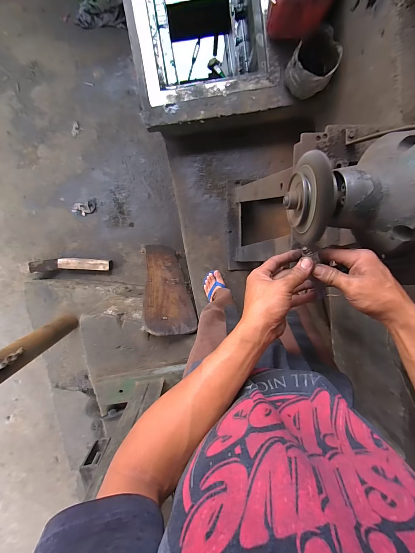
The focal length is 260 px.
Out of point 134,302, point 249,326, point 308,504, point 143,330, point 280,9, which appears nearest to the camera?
point 308,504

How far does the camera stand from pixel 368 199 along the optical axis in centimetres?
32.3

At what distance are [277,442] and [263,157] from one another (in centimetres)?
124.5

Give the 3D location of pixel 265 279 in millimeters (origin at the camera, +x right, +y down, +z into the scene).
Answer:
(84, 5, 379)

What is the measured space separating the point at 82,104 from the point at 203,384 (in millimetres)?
2382

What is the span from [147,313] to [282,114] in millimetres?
1133

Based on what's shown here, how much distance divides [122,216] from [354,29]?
1732 millimetres

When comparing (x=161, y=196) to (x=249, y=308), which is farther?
(x=161, y=196)

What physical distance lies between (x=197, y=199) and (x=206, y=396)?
1.074 m

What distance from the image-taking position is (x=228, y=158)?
124.4cm

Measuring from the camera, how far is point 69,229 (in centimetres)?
211.5

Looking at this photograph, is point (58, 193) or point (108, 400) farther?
point (58, 193)

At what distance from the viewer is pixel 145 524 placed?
0.730 ft

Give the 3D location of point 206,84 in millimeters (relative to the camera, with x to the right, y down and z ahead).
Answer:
(-4, -786, 1063)

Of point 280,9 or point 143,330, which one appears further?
point 143,330

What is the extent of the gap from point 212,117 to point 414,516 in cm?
123.0

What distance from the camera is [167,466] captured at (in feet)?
0.962

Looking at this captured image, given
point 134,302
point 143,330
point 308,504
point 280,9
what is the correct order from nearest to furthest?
point 308,504
point 280,9
point 143,330
point 134,302

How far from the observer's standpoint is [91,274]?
215.8 centimetres

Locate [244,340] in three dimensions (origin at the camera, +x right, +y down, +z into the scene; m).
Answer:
(0.048, 0.083, 0.337)

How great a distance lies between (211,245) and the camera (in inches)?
51.51

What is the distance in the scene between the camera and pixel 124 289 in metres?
2.050

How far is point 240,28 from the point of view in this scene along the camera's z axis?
1245 mm
